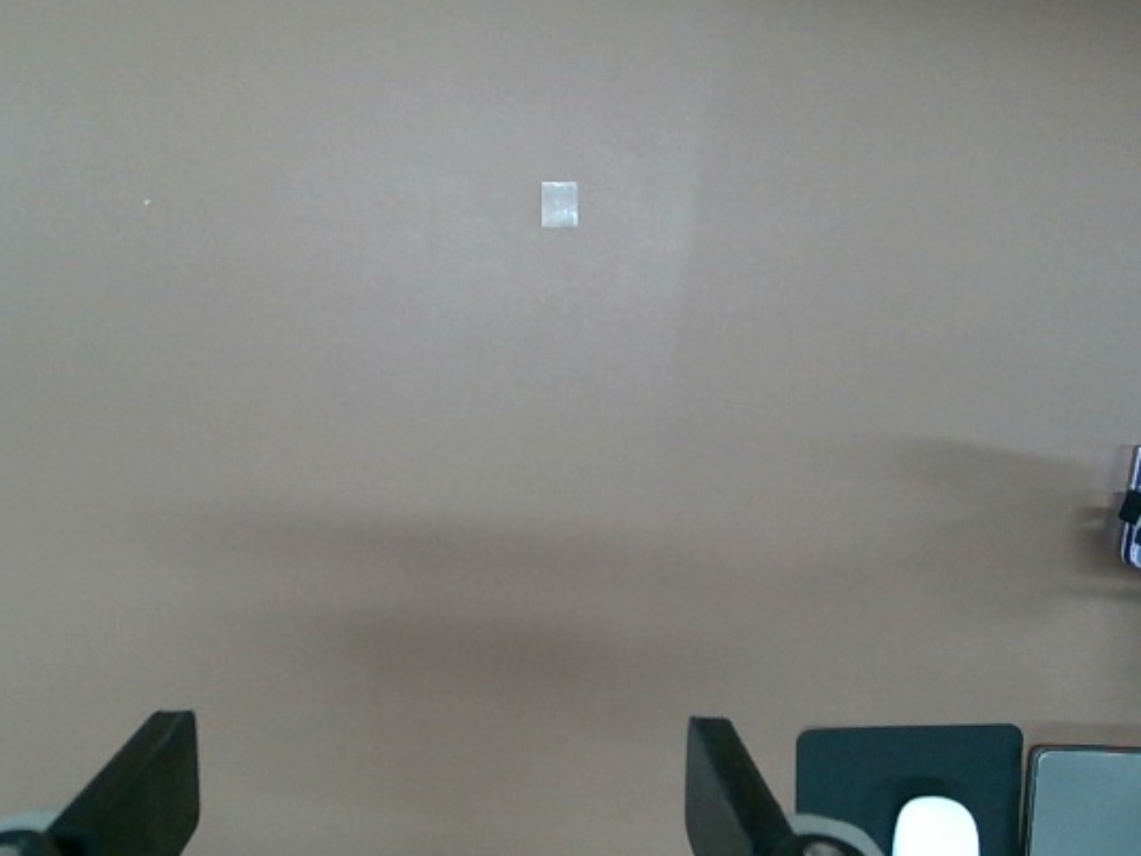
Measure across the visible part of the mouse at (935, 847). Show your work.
Physical span: about 5.8 cm
Edge pixels: (893, 847), (979, 847)
Apparent span = 979 - 893 = 86 px
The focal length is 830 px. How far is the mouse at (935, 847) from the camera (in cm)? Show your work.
Distance = focal length * physical span / apparent span = 830 * 5.8 / 86 = 56.0 cm
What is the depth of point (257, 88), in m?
0.547
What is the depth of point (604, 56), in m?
0.542
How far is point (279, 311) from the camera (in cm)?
56.3
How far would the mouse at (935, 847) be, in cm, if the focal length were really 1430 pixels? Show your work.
Distance = focal length * physical span / apparent span = 1430 * 5.8 / 86 = 96.4 cm
